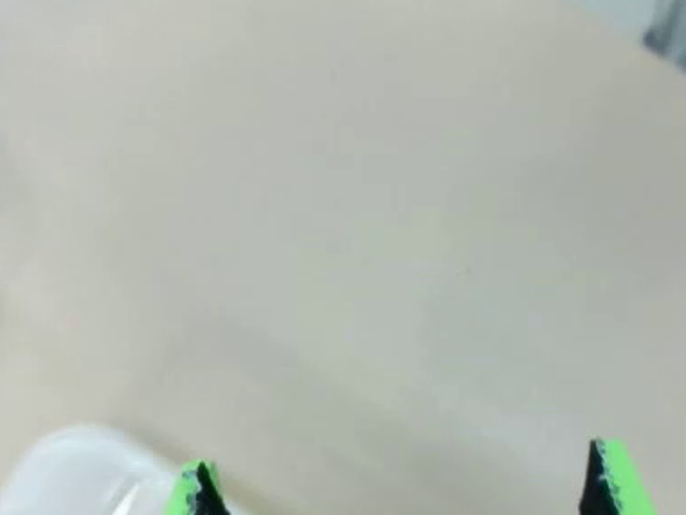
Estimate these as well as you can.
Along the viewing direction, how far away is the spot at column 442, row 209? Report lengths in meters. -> approx. 0.392 meters
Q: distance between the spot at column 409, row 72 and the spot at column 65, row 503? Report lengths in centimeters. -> approx. 35.5 centimeters
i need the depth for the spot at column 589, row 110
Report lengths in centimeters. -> approx. 40.3 centimeters
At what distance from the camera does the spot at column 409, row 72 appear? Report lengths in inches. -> approx. 16.5 inches
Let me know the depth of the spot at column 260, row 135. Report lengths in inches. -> approx. 16.4 inches
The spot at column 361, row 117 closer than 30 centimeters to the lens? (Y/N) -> N
